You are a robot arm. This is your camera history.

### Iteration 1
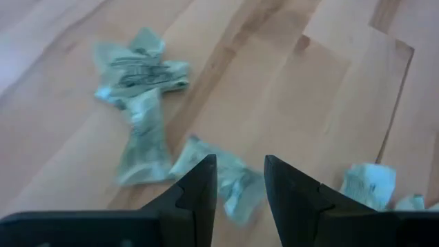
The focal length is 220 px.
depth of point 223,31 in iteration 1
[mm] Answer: The camera is 169 mm from point 223,31 in iteration 1.
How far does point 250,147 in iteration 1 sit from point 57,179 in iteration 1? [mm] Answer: Approximately 111 mm.

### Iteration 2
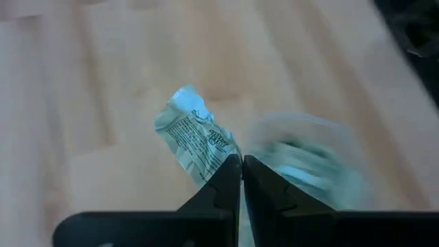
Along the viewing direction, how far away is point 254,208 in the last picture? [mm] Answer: 83 mm.
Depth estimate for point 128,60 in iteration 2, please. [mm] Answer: The depth is 221 mm.
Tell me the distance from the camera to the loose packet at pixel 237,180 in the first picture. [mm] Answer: The loose packet at pixel 237,180 in the first picture sits about 124 mm away.
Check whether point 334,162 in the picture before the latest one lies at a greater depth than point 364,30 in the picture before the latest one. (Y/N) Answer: N
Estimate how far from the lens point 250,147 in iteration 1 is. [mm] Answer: I'd say 139 mm.
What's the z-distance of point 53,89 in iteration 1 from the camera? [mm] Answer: The camera is 141 mm from point 53,89 in iteration 1.
